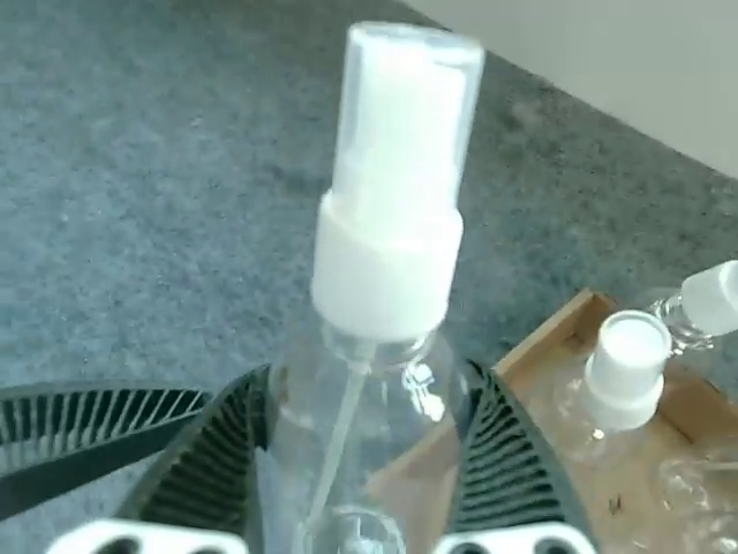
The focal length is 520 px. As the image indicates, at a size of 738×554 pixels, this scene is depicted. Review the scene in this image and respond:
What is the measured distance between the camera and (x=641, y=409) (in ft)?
0.51

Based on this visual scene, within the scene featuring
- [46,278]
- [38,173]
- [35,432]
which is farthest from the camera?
[38,173]

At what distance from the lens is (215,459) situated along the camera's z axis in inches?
3.42

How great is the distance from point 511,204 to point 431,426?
265 mm

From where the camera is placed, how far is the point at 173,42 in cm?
41.7

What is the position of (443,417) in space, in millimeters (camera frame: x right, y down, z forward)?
(12, 28, 104)

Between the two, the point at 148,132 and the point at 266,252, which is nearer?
the point at 266,252

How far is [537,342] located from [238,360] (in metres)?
0.16

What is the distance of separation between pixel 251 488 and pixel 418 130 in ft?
0.20

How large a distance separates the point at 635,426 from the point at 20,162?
15.45 inches

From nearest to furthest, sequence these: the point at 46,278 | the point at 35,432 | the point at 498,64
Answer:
the point at 35,432
the point at 46,278
the point at 498,64

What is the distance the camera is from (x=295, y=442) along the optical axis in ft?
0.33

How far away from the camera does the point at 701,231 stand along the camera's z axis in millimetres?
341

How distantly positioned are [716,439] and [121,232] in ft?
1.15

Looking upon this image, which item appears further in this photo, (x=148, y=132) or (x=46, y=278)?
(x=148, y=132)

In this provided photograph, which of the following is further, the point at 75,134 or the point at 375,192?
the point at 75,134

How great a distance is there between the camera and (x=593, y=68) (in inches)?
14.98

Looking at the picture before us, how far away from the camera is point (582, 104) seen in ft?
1.31

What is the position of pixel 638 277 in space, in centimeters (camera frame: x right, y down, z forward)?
(15.7, 0.0, 32.1)

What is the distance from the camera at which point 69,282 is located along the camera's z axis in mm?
305

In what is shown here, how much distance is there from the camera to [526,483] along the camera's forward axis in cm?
8.7

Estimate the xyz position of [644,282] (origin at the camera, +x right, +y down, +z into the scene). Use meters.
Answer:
(0.160, 0.003, 0.319)

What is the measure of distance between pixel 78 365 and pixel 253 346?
92 millimetres
